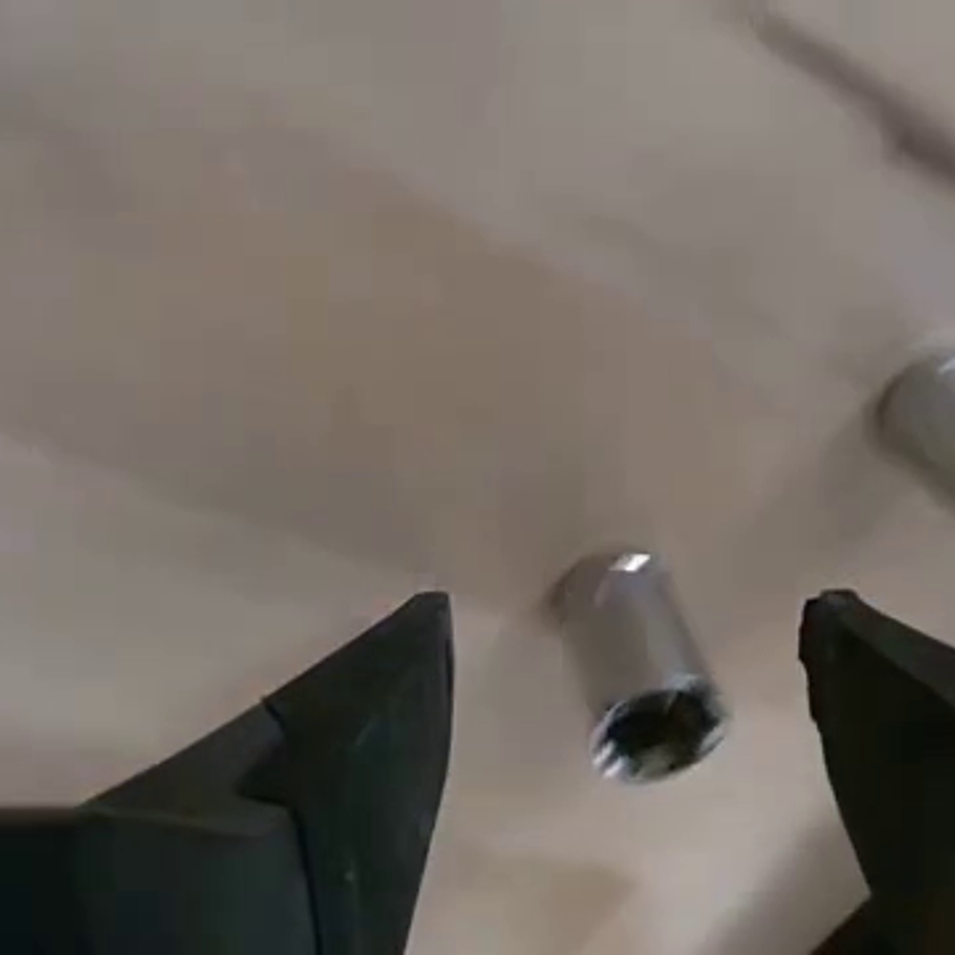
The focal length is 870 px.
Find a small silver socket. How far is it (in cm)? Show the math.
Pixel: (627, 667)
Opposite edges: (607, 553), (670, 775)
Apparent span = √((670 - 607)² + (775 - 553)²) = 231 px
Actual span ≈ 3.2 cm
Distance from the camera = focal length · actual span / apparent span = 870 · 3.2 / 231 = 12.1 cm
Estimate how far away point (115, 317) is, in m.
0.095
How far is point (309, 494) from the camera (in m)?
0.111
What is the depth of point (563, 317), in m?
0.105
